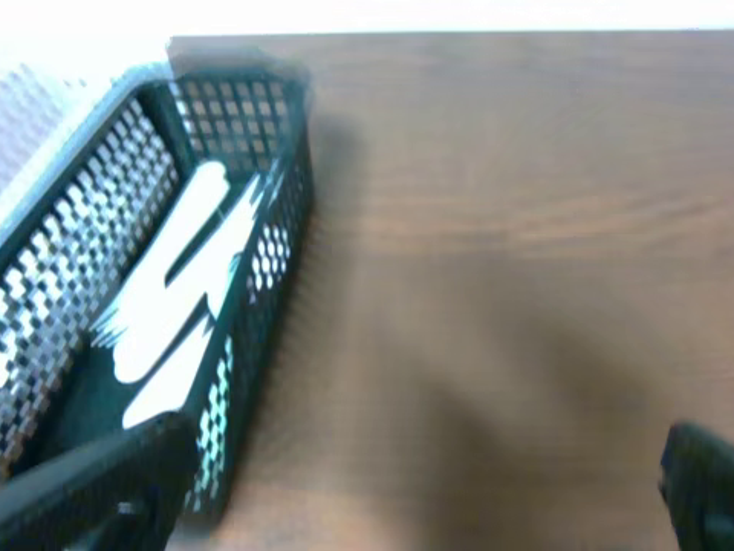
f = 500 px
Does the black basket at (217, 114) lie left or right of the jaws?
Confirmed: left.

To aim the TCP right at the black basket, is that up or down in the image?
Shift up.

Work out how far the black basket is from the camera's viewpoint.
Roughly 35.2 centimetres from the viewpoint.

